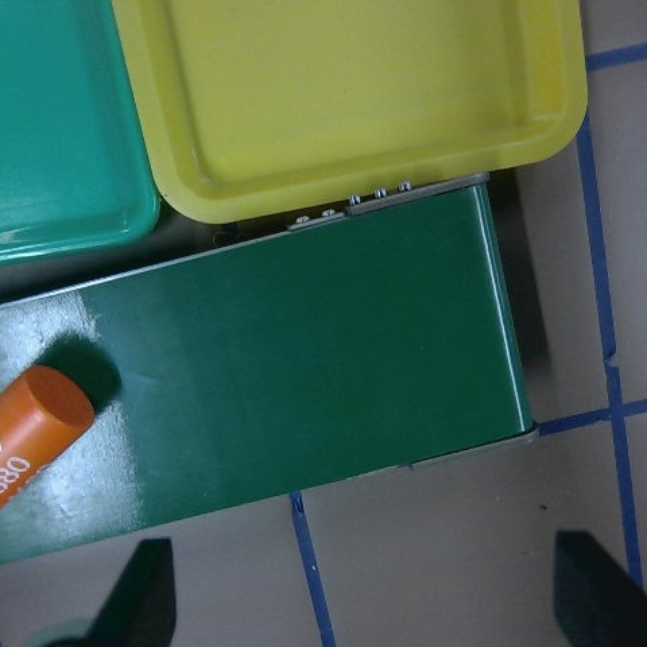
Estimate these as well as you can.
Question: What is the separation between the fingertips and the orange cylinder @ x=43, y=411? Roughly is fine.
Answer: Looks like 9 in.

